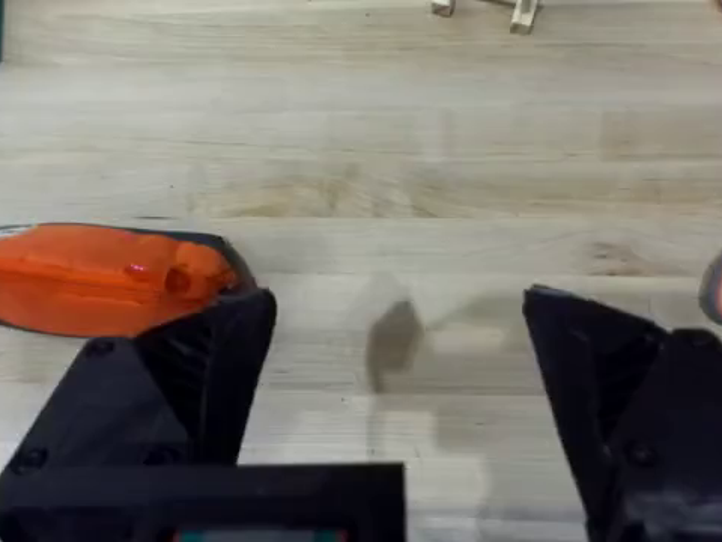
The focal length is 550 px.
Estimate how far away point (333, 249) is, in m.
0.440
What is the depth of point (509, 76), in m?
0.451
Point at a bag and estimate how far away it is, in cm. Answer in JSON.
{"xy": [74, 279], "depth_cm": 35.3}
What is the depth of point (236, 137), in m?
0.459
